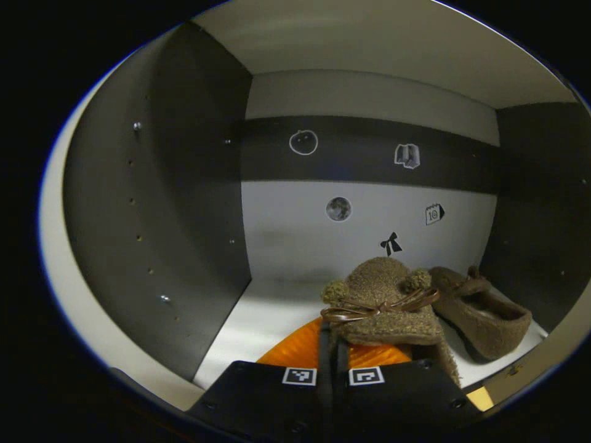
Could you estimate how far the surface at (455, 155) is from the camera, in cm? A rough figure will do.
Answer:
23cm
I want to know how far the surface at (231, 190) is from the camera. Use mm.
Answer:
279mm
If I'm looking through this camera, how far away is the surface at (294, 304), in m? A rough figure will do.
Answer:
0.28m
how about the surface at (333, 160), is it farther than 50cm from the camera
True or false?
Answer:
false
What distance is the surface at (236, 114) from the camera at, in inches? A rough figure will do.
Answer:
10in
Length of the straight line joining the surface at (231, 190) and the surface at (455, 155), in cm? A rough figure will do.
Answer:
37cm
